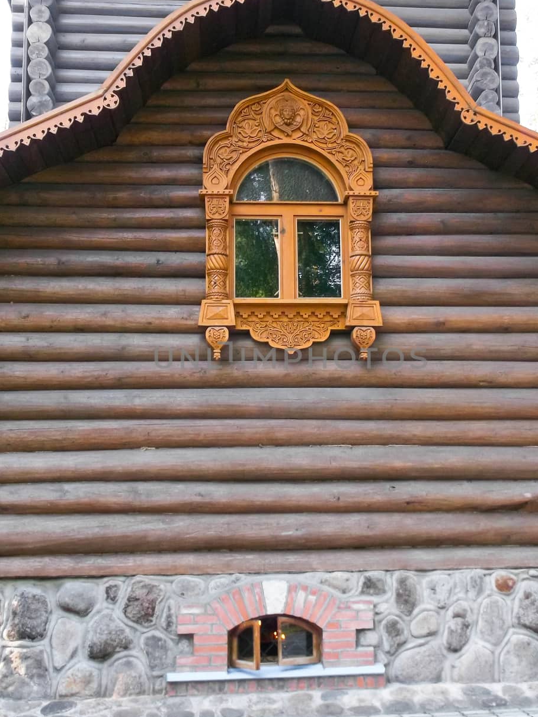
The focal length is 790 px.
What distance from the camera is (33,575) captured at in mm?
6554

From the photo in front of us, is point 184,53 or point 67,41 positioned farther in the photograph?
point 67,41

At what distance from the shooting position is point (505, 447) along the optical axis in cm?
702

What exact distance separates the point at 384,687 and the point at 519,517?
6.11 feet

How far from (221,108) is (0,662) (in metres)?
5.21

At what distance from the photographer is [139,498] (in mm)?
6702

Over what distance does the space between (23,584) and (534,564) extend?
4.34 meters

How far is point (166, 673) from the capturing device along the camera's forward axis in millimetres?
6514

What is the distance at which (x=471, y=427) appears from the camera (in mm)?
6968

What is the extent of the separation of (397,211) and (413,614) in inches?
142

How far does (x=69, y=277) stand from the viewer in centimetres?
706

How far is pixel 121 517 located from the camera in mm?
6715

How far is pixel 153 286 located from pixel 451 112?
3.05 metres

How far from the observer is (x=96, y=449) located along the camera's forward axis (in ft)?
22.3

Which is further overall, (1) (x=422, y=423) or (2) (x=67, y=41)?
(2) (x=67, y=41)

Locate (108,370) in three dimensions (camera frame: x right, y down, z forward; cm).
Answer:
(-139, 10, 688)

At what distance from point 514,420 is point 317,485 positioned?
189 cm

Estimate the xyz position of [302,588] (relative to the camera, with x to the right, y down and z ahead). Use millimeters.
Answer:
(283, 1937, 6648)

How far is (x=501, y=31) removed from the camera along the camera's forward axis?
9208 mm

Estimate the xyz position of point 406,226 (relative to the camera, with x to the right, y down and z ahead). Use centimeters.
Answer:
(128, -123, 729)

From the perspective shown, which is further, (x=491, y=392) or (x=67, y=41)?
(x=67, y=41)
